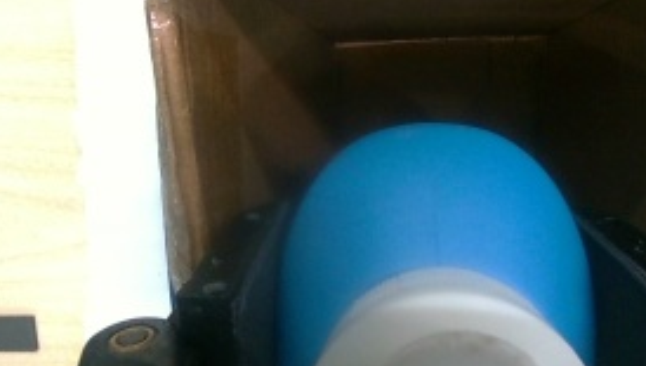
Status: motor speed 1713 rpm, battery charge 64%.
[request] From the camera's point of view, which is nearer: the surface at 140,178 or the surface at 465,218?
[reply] The surface at 465,218
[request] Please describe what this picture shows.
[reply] A smooth, rounded blue object with a pale end is positioned between dark gripper parts above an open brown box, with a light wood-toned surface at the left.
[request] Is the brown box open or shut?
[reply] The brown box is open.
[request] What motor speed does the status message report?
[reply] The reported motor speed is 1713 rpm.
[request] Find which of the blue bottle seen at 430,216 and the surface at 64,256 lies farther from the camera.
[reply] The surface at 64,256
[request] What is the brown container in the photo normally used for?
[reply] Storing or transporting items
